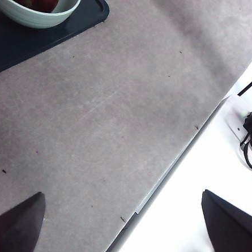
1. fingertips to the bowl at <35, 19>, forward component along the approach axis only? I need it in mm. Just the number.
252
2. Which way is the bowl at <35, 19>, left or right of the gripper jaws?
left
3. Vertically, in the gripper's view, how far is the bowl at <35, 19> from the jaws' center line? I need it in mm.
up: 95
